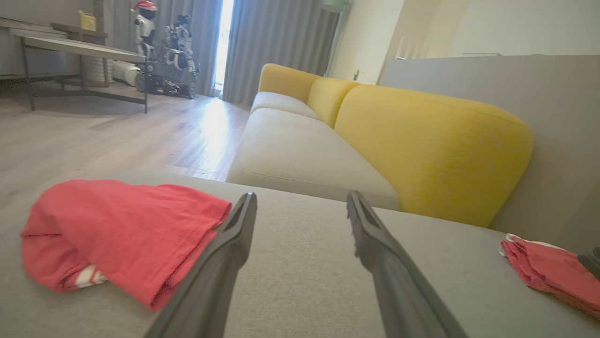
**In this picture, how far from the camera is pixel (251, 68)? I need it in mm. A rough figure will do. Just the number.**
3383

**In this picture, how far from the camera is pixel (179, 105)? I need it in mm. A rough figure will do. Just the number.**
2490

**In this picture, how far from the camera is pixel (408, 274)? I need it in mm. A rough figure will do. Just the number.**
64

**In this picture, how far from the camera is pixel (309, 83)? I need it in mm. A rough figure will do. Just the number.**
2734

**In this picture, how far from the camera is pixel (131, 164)? I need it in mm. A rough figure will do. Just the number.**
1153

